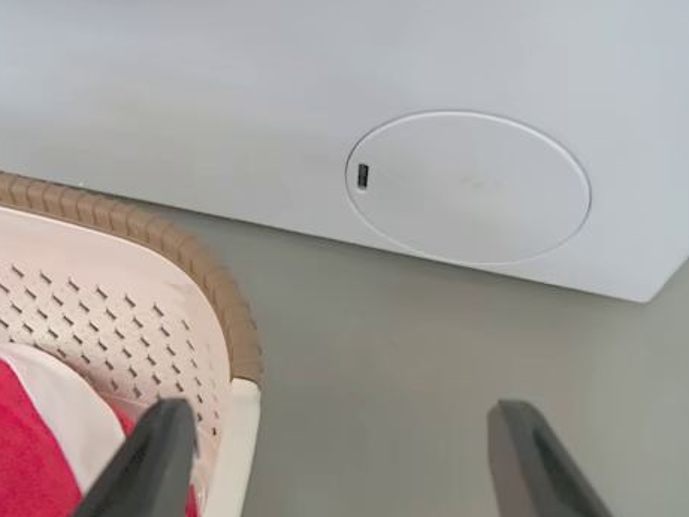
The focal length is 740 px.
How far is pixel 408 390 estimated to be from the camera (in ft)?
1.219

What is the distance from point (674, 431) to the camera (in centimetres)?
37.5

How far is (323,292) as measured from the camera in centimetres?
37.8

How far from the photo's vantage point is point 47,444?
0.972ft

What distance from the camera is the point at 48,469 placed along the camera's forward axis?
0.957ft

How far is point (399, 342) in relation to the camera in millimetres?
373

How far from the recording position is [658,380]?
38.4 centimetres
